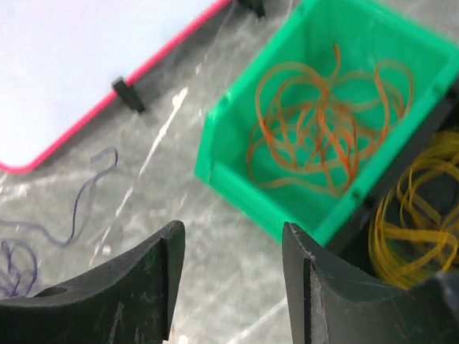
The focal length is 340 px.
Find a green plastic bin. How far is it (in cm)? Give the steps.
Pixel: (373, 35)
Edge pixels: (257, 56), (392, 160)
Size in the image = √((392 - 257)² + (160 - 56)²) = 170 px
Physical size ≈ 11.9 cm
Distance = focal length × physical size / size in the image = 340 × 11.9 / 170 = 23.8 cm
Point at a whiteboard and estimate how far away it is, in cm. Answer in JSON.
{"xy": [16, 62], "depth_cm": 30.4}
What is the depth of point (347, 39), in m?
0.285
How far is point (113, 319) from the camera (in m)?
0.071
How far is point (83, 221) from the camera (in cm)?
33.6
